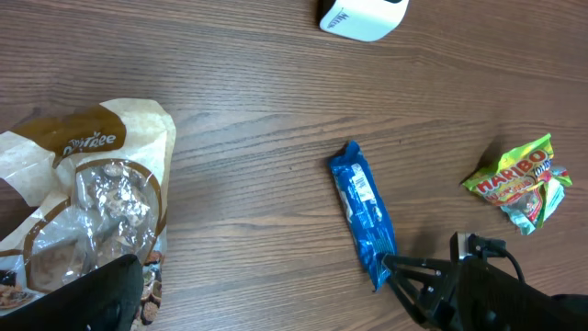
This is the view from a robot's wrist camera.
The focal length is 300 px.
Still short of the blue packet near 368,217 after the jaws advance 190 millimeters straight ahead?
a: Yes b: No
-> a
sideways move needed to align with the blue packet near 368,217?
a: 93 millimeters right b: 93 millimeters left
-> a
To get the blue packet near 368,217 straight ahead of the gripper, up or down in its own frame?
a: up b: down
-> b
